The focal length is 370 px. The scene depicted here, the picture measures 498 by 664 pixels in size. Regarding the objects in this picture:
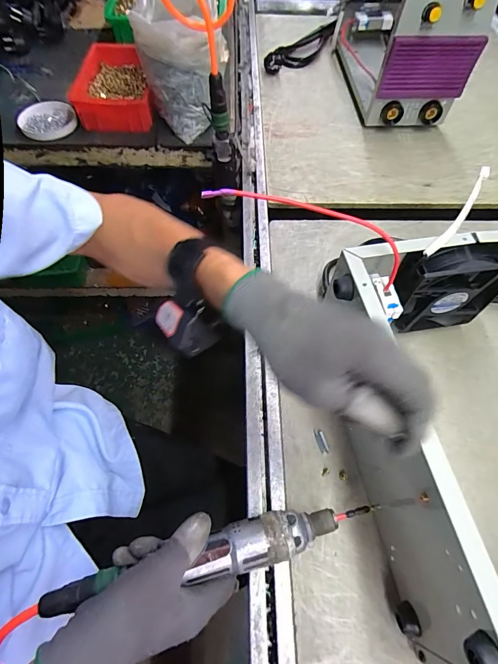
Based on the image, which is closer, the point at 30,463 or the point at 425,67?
the point at 30,463

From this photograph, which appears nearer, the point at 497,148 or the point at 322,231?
the point at 322,231

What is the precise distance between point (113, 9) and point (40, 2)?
175mm

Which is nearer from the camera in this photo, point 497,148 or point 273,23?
point 497,148

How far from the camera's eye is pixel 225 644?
912 millimetres

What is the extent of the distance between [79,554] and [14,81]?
839 mm

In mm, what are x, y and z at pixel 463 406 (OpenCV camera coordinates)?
(261, 90, 445)

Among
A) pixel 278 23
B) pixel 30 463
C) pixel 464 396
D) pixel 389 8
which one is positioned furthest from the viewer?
pixel 278 23

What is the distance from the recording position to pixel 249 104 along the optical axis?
75.0cm

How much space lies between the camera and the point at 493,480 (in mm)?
403

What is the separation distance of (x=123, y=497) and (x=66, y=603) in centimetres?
17.3

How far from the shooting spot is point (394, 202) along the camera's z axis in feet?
2.032

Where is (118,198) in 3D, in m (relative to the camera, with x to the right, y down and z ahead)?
(-0.130, -0.134, 0.366)

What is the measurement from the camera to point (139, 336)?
132.6 centimetres

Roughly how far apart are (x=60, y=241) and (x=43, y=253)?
0.018m

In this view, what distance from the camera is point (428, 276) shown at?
0.370 metres

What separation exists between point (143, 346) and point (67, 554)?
36.95 inches

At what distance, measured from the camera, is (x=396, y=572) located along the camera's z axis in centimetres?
34.4

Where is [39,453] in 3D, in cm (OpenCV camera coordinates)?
(-21.7, 12.6, 37.9)

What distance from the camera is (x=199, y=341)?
0.992 feet

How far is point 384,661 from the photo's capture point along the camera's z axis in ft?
1.058

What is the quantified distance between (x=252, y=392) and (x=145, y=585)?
22.0 cm

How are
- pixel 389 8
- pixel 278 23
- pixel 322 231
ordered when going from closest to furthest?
pixel 322 231 → pixel 389 8 → pixel 278 23
